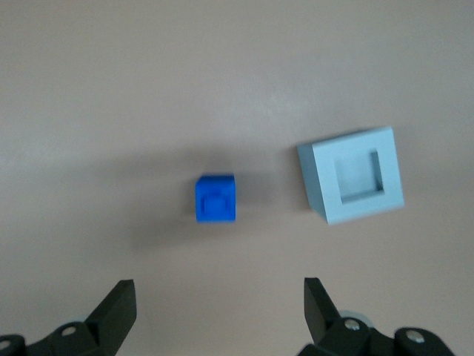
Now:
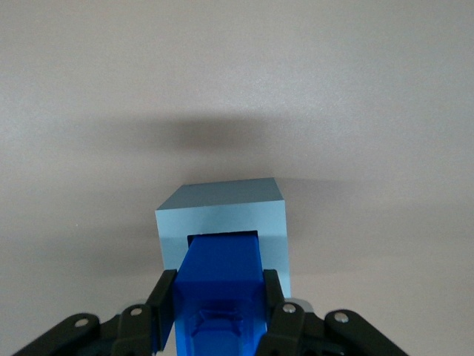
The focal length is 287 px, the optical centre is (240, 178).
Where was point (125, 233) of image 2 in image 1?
[259, 185]
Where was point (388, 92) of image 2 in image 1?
[432, 62]
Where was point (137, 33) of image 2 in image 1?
[262, 40]
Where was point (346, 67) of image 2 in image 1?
[403, 48]
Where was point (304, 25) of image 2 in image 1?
[373, 24]
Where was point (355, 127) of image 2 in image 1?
[413, 88]
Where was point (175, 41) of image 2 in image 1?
[288, 43]
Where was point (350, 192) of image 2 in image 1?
[414, 134]
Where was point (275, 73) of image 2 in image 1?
[356, 58]
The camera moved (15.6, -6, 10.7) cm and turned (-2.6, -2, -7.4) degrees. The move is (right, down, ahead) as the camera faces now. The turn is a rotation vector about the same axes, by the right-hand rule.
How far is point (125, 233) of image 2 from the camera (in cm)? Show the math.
In image 1: (259, 185)
Lens distortion: small
With the camera's turn undone = (259, 185) rotated by (2.6, 2, 7.4) degrees = (269, 175)
Shift in x = 269 - 125 = 144 px
Pixels from centre = 269 - 240 = 29 px
Depth = (focal length × move right - pixels from centre × move ahead) / shift = (287 × 15.6 - 29 × 10.7) / 144 = (4477.2 - 310.3) / 144 = 4166.9 / 144 = 28.9 cm
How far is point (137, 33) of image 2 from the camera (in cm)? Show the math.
In image 1: (262, 40)
Lens distortion: small
With the camera's turn undone = (262, 40) rotated by (2.6, 2, 7.4) degrees = (292, 28)
Shift in x = 292 - 137 = 155 px
Pixels from centre = 292 - 240 = 52 px
Depth = (focal length × move right - pixels from centre × move ahead) / shift = (287 × 15.6 - 52 × 10.7) / 155 = (4477.2 - 556.4) / 155 = 3920.8 / 155 = 25.3 cm
